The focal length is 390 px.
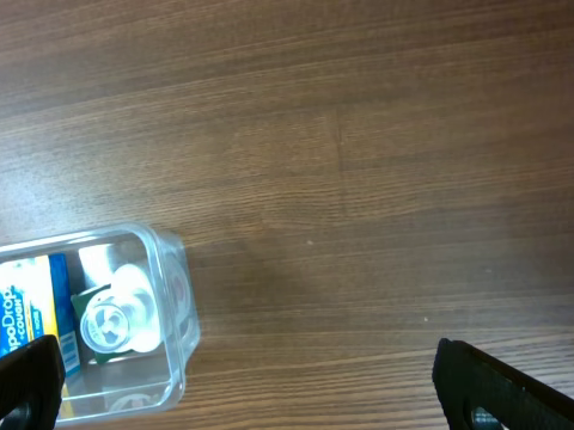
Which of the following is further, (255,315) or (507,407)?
(255,315)

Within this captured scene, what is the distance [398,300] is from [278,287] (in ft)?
0.35

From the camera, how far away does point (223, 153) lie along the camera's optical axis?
1.162 ft

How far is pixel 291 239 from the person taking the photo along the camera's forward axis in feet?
1.15

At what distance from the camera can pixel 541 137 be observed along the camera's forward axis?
0.34 meters

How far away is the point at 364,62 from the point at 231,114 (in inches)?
5.01

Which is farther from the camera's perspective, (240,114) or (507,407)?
(240,114)

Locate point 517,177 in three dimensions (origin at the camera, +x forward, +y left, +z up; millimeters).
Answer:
(346, -197, 32)

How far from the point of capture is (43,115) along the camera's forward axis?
0.36 meters

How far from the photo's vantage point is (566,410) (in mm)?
64

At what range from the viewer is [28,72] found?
36.1cm

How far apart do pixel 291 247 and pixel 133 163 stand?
0.17 metres

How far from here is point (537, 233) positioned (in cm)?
34.5

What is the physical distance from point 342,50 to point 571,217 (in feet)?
0.80

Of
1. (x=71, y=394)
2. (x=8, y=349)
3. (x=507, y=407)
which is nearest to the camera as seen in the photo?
(x=507, y=407)

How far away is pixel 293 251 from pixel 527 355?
0.714 ft

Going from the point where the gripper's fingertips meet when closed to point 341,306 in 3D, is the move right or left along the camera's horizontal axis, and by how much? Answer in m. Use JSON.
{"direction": "right", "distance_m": 0.055}

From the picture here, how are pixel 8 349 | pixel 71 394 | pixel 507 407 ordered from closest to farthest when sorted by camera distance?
pixel 507 407, pixel 8 349, pixel 71 394

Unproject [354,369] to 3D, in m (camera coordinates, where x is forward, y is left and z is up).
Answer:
(0.349, -0.059, -0.137)

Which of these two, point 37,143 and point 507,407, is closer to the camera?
point 507,407

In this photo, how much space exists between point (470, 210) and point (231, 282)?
0.22 metres

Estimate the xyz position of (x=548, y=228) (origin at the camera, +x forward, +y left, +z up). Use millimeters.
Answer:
(345, -221, -12)

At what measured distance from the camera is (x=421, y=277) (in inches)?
13.68

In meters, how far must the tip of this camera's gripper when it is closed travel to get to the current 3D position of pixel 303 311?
0.26

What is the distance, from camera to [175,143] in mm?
356

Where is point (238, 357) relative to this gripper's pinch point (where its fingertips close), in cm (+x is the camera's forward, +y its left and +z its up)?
(25.7, 3.7, -9.6)

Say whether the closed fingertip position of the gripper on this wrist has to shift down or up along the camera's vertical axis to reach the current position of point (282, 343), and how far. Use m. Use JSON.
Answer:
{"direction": "down", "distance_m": 0.082}
